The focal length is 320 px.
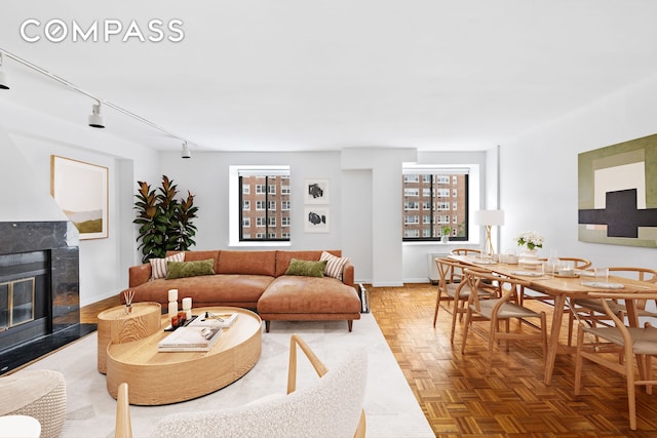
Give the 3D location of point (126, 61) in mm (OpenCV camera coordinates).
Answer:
(-1699, -1332, 2703)

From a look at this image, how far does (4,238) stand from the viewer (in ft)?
10.6

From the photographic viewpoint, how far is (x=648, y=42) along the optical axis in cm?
247

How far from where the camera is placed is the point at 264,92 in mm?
3416

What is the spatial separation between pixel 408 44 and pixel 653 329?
109 inches

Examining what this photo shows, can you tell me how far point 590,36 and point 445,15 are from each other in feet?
3.93

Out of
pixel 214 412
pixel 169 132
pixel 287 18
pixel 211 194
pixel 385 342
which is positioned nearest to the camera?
pixel 214 412

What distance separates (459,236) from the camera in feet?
22.9

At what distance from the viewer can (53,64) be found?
2730 mm

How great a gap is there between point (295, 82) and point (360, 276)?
4308 mm

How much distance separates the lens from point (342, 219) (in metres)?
6.37

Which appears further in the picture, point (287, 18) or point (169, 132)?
point (169, 132)

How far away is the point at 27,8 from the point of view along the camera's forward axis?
2.03 meters

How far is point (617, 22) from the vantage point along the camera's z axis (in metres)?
2.20

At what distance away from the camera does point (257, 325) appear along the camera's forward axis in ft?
9.74

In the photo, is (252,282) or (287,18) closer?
(287,18)

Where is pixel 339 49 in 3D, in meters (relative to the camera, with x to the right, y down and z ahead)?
(0.09, -1.34, 2.55)

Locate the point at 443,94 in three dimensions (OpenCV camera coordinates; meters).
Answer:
(1.26, -1.35, 3.49)

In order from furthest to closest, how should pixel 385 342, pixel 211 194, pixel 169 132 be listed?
1. pixel 211 194
2. pixel 169 132
3. pixel 385 342

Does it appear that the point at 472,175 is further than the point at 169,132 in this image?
Yes

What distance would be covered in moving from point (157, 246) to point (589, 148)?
6582 mm

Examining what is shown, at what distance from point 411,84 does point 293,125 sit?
6.43 feet

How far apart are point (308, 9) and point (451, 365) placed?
3010 millimetres
